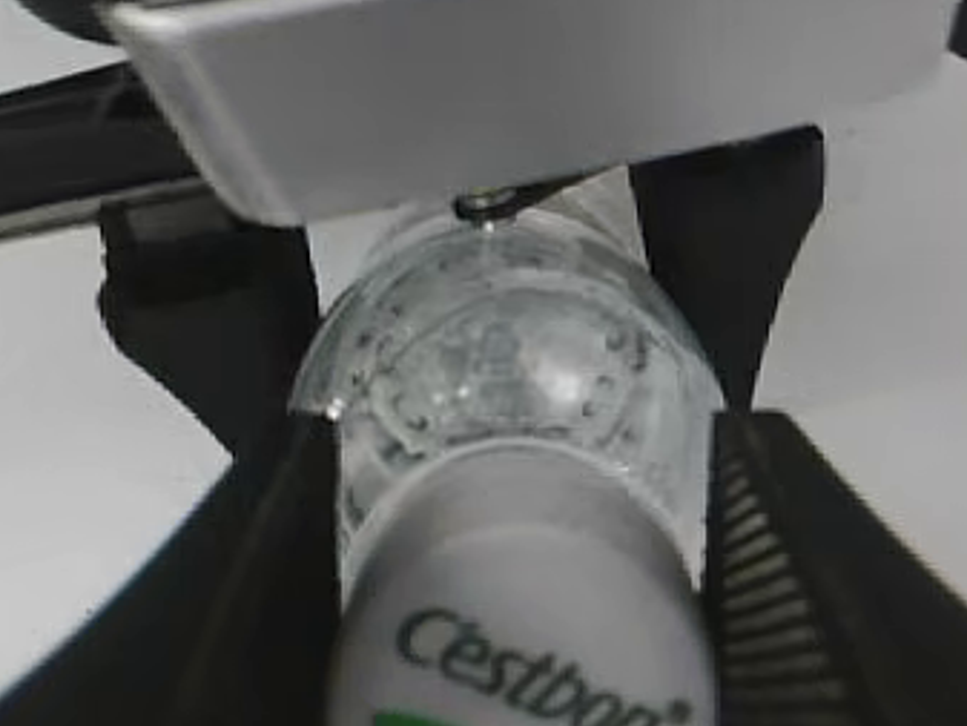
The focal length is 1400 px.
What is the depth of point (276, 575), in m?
0.093
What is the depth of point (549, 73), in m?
0.112
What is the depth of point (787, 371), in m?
0.282
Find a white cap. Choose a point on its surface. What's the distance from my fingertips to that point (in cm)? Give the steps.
Where the fingertips would meet: at (530, 521), depth ≈ 12.1 cm
White cap: at (515, 724), depth ≈ 10.7 cm
Ahead = object depth - fingertip depth = 10.7 - 12.1 = -1.4 cm
Right of the fingertips ≈ -0.1 cm
Down from the fingertips ≈ 1.2 cm
Straight-line distance = √(ahead² + right² + down²) = √((-1.4)² + (-0.1)² + 1.2²) = 1.8 cm
